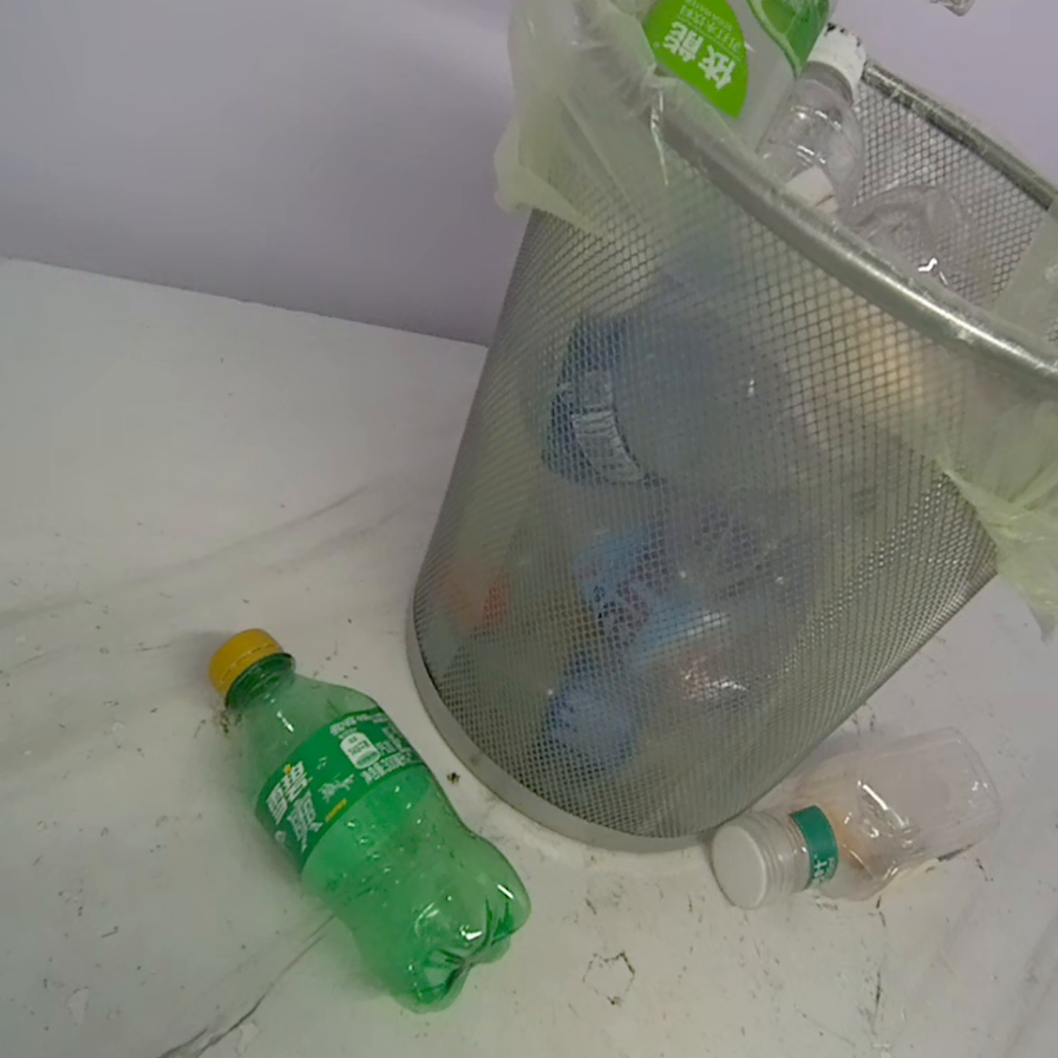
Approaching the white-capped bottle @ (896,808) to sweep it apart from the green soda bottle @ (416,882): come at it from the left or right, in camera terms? left
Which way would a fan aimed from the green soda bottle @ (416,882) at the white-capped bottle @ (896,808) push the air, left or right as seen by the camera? right
